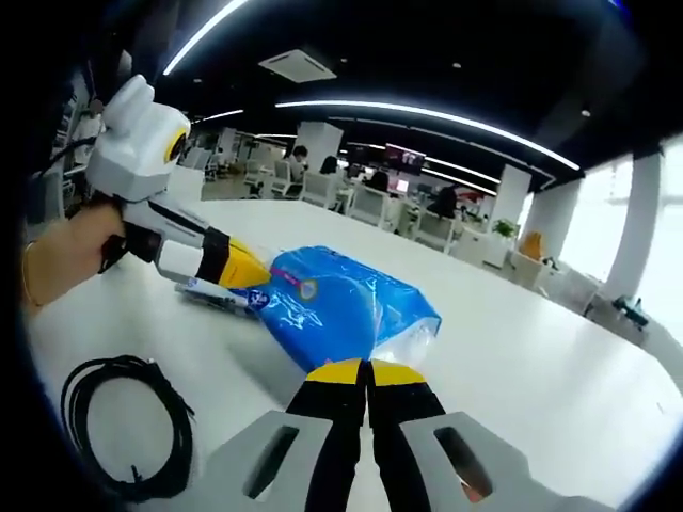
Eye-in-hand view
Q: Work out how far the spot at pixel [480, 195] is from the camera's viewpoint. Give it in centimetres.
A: Approximately 492.8 centimetres.
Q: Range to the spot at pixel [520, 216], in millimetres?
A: I'd estimate 4476 millimetres.
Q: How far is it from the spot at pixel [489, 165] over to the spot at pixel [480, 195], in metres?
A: About 0.823 metres apart.
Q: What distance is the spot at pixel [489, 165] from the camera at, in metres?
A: Looks like 4.664 metres.
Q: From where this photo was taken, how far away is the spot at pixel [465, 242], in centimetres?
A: Maybe 275.9 centimetres.
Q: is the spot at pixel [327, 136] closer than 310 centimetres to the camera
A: no
